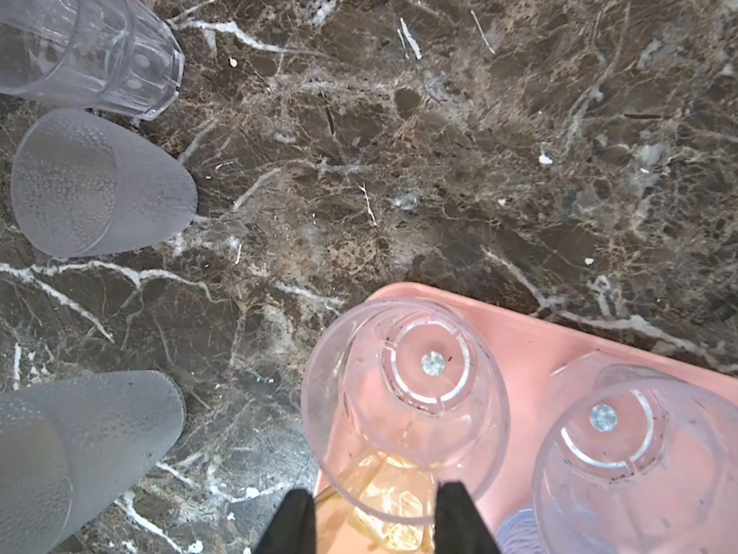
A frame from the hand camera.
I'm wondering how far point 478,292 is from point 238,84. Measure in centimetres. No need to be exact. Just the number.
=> 20
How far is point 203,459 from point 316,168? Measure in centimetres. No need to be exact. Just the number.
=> 20
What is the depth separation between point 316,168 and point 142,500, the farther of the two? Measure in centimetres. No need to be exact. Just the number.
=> 5
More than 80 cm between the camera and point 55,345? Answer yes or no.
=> No
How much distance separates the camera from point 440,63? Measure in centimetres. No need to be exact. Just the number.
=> 26
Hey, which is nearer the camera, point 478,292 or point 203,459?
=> point 478,292
